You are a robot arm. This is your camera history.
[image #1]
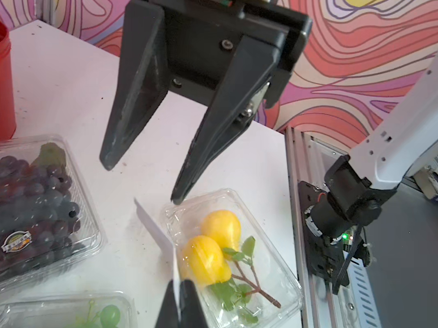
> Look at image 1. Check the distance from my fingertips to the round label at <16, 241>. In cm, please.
23.9 centimeters.
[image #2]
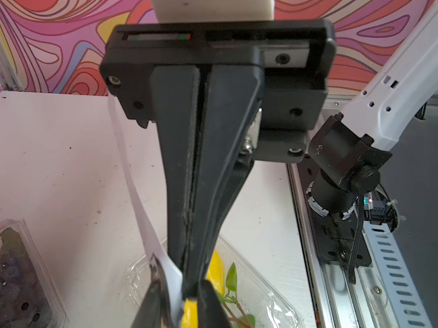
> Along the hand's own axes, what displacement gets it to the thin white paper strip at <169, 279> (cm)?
Left: 0.3 centimeters, up: 1.0 centimeters and back: 0.1 centimeters.
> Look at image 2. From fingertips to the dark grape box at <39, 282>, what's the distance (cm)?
30.2 centimeters.
